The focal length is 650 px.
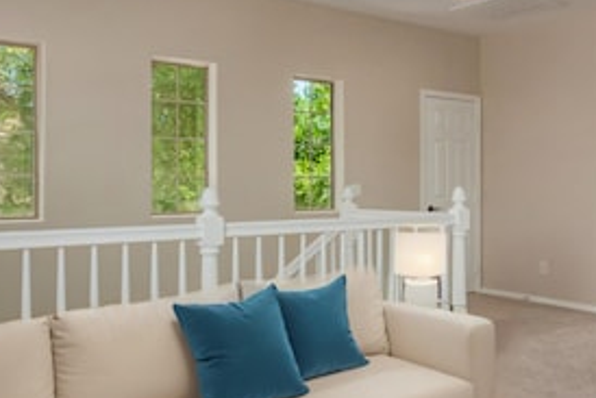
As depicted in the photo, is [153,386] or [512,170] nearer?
[153,386]

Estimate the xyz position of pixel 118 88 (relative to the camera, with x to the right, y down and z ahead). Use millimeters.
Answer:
(-1235, -808, 4910)

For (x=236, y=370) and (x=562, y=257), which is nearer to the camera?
(x=236, y=370)

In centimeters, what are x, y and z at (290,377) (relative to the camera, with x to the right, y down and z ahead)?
(-1, 66, 252)

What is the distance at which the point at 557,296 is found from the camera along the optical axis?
19.6 ft

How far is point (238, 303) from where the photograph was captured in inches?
103

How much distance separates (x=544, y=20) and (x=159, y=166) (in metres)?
3.80

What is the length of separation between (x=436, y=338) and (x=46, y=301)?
9.58ft

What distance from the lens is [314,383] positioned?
105 inches

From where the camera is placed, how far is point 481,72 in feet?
22.3

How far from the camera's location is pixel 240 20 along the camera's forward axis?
17.7 feet

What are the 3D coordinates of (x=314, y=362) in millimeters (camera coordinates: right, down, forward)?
(86, 658, 2704)

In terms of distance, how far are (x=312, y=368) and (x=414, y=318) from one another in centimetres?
56

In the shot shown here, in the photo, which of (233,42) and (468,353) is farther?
(233,42)

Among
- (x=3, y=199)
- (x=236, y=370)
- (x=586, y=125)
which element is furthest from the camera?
(x=586, y=125)

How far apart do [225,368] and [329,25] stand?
4071 millimetres

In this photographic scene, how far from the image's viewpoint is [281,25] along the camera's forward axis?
5.58 meters

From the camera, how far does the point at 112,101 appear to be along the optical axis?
4887 mm

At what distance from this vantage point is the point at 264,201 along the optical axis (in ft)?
18.1

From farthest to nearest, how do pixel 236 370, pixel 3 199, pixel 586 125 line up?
pixel 586 125 > pixel 3 199 > pixel 236 370

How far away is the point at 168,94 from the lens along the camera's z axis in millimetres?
5226

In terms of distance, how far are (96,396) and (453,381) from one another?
1327mm

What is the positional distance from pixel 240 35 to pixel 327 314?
10.6ft
